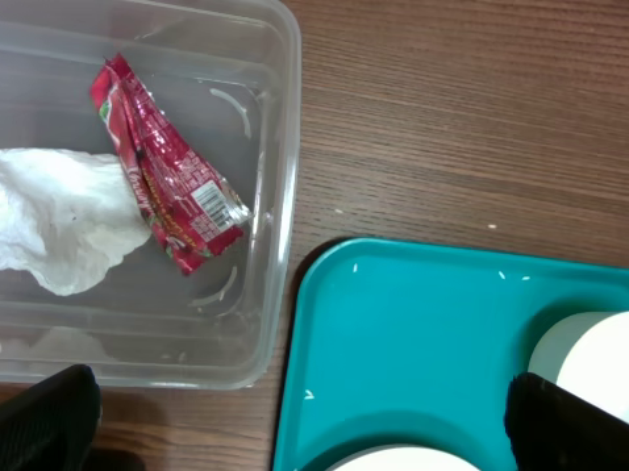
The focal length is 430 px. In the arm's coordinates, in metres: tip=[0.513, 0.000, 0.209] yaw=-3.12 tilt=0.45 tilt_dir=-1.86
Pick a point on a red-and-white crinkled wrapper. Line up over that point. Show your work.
Red-and-white crinkled wrapper: pixel (195, 215)
Spot straight below the gripper: (268, 302)
Error right in the picture ~ -0.043 m
Error up in the picture ~ 0.043 m
Picture right, in the arm's axes = (cos(yaw), sin(yaw)) = (cos(-3.12), sin(-3.12)) = (-1.000, -0.022)
Picture up, in the arm's axes = (-sin(yaw), cos(yaw)) = (0.022, -1.000)
Move = error right * picture right + error up * picture up = -0.043 * (-1.000, -0.022) + 0.043 * (0.022, -1.000) = (0.044, -0.042) m
Target = tip + move = (0.513, 0.000) + (0.044, -0.042) = (0.557, -0.042) m
Length of the move = sqrt(0.044**2 + (-0.042)**2) = 0.061 m
Lined up before the move (within 0.02 m)? 0.061 >= 0.02, so no
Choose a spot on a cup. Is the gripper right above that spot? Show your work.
Cup: pixel (620, 357)
Spot straight below the gripper: (268, 302)
Error right in the picture ~ 0.275 m
Error up in the picture ~ -0.062 m
Picture right, in the arm's axes = (cos(yaw), sin(yaw)) = (cos(-3.12), sin(-3.12)) = (-1.000, -0.022)
Picture up, in the arm's axes = (-sin(yaw), cos(yaw)) = (0.022, -1.000)
Move = error right * picture right + error up * picture up = 0.275 * (-1.000, -0.022) + (-0.062) * (0.022, -1.000) = (-0.276, 0.056) m
Target = tip + move = (0.513, 0.000) + (-0.276, 0.056) = (0.237, 0.056) m
Length of the move = sqrt((-0.276)**2 + 0.056**2) = 0.282 m
Lined up (within 0.02 m)? 0.282 >= 0.02, so no
